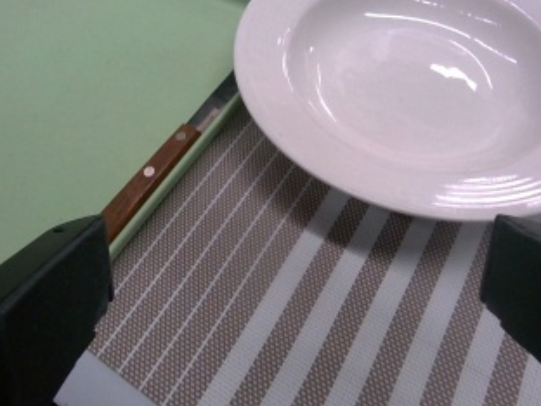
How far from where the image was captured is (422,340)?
0.172 m

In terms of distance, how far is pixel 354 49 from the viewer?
0.247 m

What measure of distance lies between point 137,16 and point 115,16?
0.056 ft

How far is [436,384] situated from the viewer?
164 mm

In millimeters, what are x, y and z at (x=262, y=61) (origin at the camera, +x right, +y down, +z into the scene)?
(-4, -79, 211)

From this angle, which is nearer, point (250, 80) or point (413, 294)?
point (413, 294)

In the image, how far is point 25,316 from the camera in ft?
0.194

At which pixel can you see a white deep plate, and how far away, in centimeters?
[429,92], 23.2 centimeters

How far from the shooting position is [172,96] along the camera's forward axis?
0.242 metres

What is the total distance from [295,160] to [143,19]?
185 millimetres

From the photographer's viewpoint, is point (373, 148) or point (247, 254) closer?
point (247, 254)

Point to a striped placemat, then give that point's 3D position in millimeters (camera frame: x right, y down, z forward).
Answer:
[300, 309], at (14, 50, 178)

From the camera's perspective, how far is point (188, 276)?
0.186 metres

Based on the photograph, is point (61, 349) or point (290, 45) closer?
point (61, 349)

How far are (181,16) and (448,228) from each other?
0.232 meters

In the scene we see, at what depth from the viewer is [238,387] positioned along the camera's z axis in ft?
0.532

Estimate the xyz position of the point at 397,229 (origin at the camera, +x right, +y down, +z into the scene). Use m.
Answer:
(0.066, 0.014, 0.198)

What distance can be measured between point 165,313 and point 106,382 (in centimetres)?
3.8

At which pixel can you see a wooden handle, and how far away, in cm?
(153, 174), 20.0 cm

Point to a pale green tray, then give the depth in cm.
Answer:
(23,108), 23.8 cm

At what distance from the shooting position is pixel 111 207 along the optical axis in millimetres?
193
